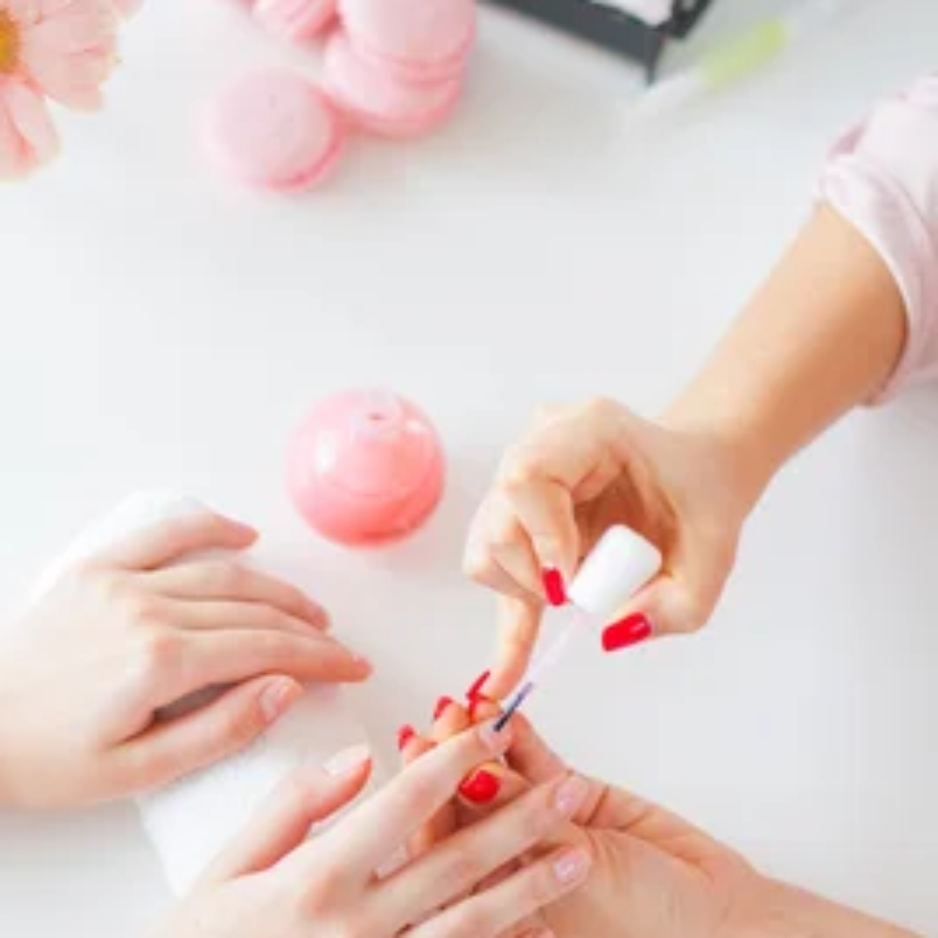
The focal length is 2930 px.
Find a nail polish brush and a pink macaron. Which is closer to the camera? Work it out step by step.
Nail polish brush: pixel (589, 603), depth: about 96.7 cm
Pink macaron: pixel (411, 15), depth: about 113.4 cm
Comparison: 96.7 < 113.4
Closer to the camera: nail polish brush
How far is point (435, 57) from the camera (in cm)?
113.7
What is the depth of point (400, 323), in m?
1.152
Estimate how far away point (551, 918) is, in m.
1.046
